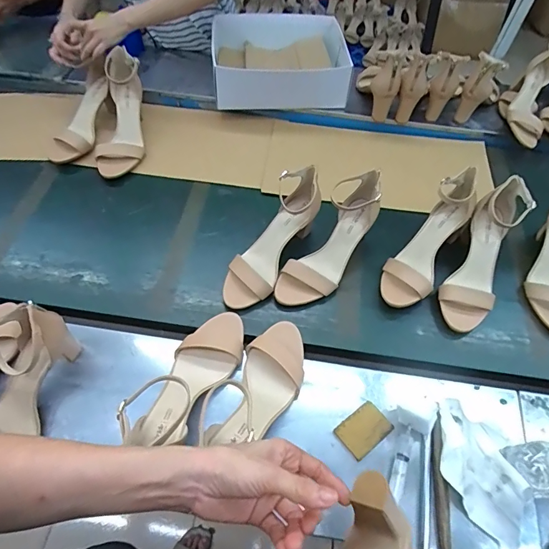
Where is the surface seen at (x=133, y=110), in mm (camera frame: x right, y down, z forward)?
(-345, -402, 971)

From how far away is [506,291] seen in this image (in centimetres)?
78.0

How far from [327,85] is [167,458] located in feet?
3.052

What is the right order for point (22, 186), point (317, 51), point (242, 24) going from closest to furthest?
point (22, 186) → point (242, 24) → point (317, 51)

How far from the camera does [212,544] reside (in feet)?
3.834

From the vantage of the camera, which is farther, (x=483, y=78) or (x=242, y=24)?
(x=242, y=24)

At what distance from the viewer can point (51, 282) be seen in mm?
739

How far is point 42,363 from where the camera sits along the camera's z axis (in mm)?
554

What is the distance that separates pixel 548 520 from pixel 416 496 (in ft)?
0.591

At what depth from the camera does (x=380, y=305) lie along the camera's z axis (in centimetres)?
74.0

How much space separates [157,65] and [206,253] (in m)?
0.734

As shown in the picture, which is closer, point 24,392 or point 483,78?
point 24,392

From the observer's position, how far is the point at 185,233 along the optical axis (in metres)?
0.822

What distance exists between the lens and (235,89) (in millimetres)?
975

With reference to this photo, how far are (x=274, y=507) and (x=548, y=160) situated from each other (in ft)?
3.299

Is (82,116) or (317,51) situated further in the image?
(317,51)

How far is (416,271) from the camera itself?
2.477 ft

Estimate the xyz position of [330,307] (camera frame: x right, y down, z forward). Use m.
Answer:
(0.104, 0.062, 0.735)

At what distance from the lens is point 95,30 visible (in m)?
0.865

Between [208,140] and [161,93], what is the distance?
20.7cm

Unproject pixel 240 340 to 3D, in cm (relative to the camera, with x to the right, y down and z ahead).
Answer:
(-5.3, 10.4, 61.8)

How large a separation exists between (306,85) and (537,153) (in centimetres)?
58.3

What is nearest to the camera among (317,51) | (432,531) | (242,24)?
(432,531)
